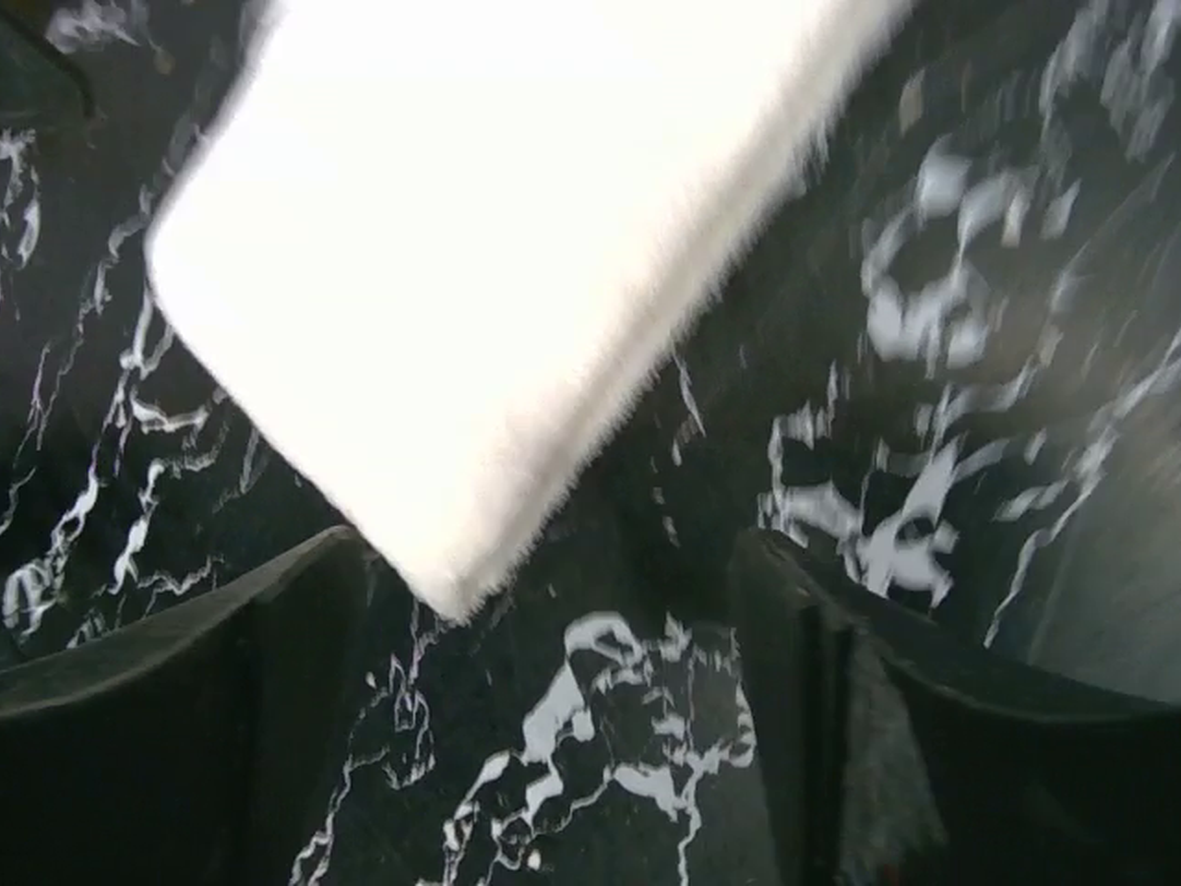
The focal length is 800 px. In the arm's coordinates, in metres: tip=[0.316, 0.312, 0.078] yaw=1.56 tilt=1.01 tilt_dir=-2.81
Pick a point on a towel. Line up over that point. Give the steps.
Towel: pixel (488, 179)
Spot straight below the gripper: (664, 528)
Offset right in the image ≈ -0.039 m
Offset up in the image ≈ 0.090 m
Image right, in the arm's axes = (cos(yaw), sin(yaw)) = (cos(1.56), sin(1.56)) = (0.011, 1.000)
Image up, in the arm's axes = (-sin(yaw), cos(yaw)) = (-1.000, 0.011)
Move = offset right × image right + offset up × image up = -0.039 × (0.011, 1.000) + 0.090 × (-1.000, 0.011) = (-0.090, -0.038) m
Goal = tip + move = (0.316, 0.312) + (-0.090, -0.038) = (0.226, 0.274) m
Length of the move = √((-0.090)² + (-0.038)²) = 0.098 m
Lined up already (within 0.02 m)? 0.098 ≥ 0.02, so no
